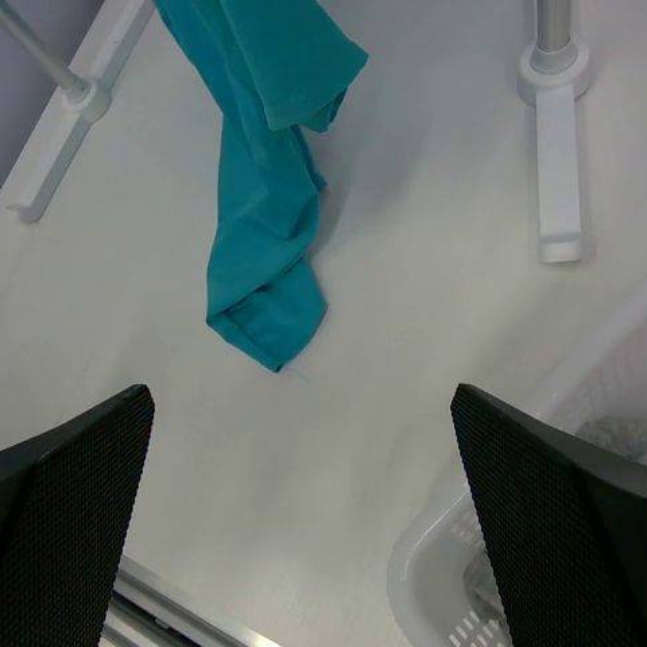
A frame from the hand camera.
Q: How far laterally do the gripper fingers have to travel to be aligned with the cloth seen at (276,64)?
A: left by 1.2 cm
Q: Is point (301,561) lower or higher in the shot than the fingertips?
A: lower
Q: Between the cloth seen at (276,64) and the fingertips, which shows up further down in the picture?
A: the fingertips
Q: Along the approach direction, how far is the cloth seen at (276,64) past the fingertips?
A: 19.9 cm
